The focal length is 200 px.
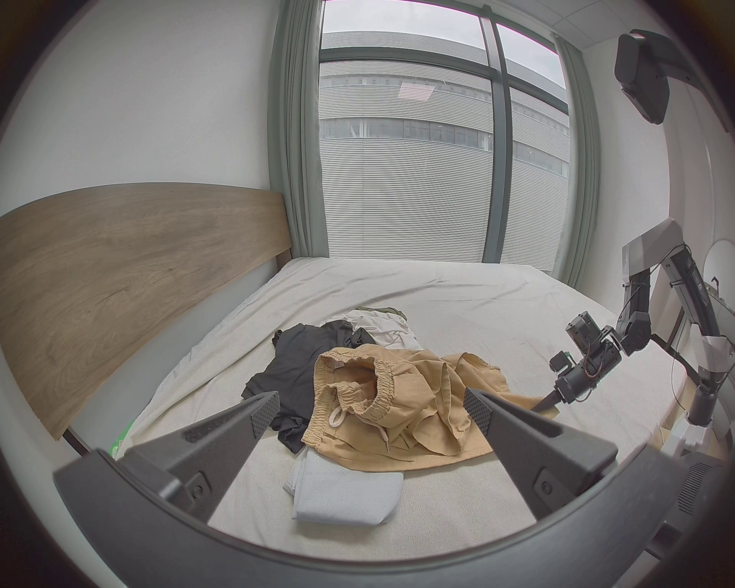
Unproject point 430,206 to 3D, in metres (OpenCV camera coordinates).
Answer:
(0.482, -0.671, 1.399)

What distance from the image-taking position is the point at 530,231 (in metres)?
1.347

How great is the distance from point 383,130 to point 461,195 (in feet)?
2.541

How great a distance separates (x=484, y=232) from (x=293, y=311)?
62.46 inches

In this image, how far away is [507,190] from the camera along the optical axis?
1.213m

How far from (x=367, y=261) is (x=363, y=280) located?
38.6cm

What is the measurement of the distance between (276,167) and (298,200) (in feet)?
0.955

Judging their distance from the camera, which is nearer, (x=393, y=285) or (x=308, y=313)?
(x=308, y=313)

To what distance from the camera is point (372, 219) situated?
1432 mm

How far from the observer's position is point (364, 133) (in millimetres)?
1193

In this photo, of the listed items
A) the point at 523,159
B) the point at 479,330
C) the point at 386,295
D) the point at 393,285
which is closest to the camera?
the point at 479,330

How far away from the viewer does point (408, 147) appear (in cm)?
123.2

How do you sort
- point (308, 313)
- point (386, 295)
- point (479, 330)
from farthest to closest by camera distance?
point (386, 295)
point (308, 313)
point (479, 330)

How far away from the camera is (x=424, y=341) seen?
21.88 inches

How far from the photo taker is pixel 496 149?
46.43 inches

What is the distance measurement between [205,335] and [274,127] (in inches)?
52.47

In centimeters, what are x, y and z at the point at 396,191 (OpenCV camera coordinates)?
(21.9, -75.5, 136.0)

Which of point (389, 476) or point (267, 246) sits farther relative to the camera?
point (267, 246)

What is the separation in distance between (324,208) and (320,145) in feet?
1.626

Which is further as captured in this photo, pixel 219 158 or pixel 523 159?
pixel 523 159

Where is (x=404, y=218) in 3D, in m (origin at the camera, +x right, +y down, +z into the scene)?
(0.282, -0.576, 1.431)

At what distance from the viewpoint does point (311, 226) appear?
1304 mm

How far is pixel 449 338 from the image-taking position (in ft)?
1.845
